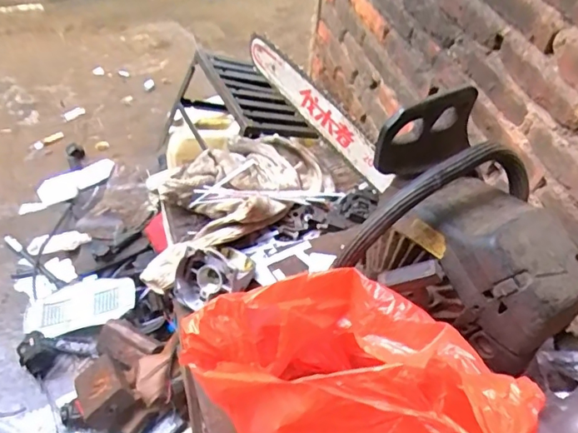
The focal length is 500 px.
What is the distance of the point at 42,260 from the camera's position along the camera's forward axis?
172.3cm

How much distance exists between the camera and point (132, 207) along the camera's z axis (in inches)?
71.41

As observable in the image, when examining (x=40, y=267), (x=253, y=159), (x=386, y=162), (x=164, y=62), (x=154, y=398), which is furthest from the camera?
(x=164, y=62)

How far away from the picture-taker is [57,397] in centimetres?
143.5

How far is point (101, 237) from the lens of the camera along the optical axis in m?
1.744

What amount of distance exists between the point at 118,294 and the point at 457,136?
4.094 ft

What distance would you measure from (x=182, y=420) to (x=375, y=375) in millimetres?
1131

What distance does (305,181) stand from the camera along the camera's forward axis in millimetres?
813

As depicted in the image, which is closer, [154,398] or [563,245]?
[563,245]

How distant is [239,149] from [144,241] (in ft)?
3.192

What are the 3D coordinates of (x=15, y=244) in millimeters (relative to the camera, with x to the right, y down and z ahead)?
(-974, 99, 1778)

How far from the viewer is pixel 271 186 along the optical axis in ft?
2.586

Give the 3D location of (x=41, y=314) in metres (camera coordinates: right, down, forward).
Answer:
(-0.774, 0.306, 1.560)

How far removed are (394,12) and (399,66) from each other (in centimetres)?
12.1

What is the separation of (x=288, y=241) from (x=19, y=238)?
4.617 ft

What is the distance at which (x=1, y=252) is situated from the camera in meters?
1.746

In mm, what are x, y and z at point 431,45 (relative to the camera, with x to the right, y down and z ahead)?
(301, -361, 1053)

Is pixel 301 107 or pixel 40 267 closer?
pixel 301 107

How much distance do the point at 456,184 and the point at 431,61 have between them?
55.5cm

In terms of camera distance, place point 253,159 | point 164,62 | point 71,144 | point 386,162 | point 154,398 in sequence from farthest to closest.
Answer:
1. point 164,62
2. point 71,144
3. point 154,398
4. point 253,159
5. point 386,162

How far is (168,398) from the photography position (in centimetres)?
129.4

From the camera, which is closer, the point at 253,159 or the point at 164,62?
the point at 253,159

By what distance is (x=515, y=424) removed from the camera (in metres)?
0.333
